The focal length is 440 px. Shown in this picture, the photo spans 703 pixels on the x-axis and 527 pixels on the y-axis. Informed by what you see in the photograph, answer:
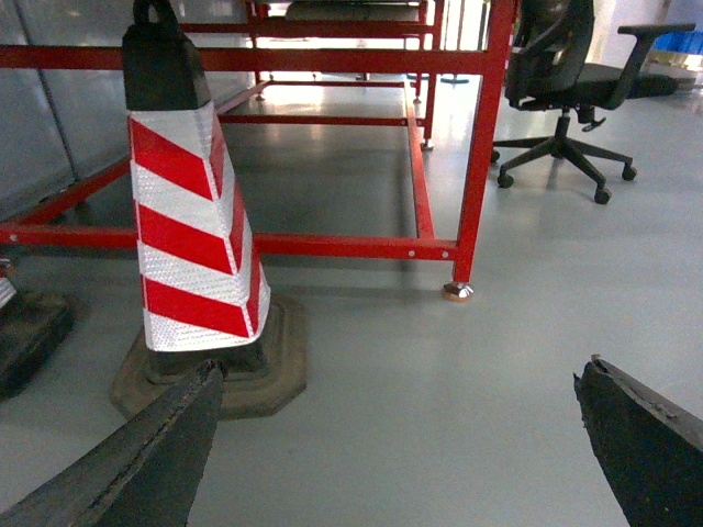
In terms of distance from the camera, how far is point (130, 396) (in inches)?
31.79

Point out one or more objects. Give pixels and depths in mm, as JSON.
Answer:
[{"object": "black office chair", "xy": [570, 88], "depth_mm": 1574}]

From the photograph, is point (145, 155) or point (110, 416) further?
point (110, 416)

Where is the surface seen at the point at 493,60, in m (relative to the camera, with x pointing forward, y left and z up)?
(0.826, -0.255, 0.402)

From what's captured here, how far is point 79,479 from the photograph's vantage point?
6.7cm

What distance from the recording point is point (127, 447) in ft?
0.24

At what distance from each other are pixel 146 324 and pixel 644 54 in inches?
67.99

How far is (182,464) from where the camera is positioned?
8.5 centimetres

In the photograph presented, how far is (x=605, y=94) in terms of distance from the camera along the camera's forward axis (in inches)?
61.61

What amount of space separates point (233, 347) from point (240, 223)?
0.759ft

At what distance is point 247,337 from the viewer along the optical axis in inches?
32.10

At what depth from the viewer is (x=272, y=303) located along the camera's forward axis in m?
1.03

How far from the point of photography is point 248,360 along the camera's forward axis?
0.84m

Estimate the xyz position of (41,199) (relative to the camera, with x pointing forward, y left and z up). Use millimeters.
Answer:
(1429, 1035, 242)

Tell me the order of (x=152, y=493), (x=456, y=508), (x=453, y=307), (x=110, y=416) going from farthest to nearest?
(x=453, y=307), (x=110, y=416), (x=456, y=508), (x=152, y=493)

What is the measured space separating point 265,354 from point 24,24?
1319 millimetres

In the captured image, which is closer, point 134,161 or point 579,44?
point 134,161

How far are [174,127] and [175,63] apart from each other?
9.0cm
